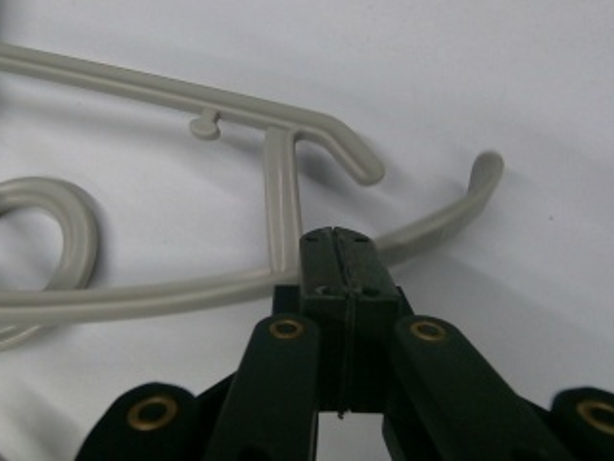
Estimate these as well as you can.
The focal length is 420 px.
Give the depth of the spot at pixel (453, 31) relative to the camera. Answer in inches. 6.7
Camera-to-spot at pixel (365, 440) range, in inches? 4.8
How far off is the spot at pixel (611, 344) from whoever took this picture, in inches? 5.2
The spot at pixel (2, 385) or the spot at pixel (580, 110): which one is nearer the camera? spot at pixel (2, 385)
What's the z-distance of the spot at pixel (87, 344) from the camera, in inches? 5.5
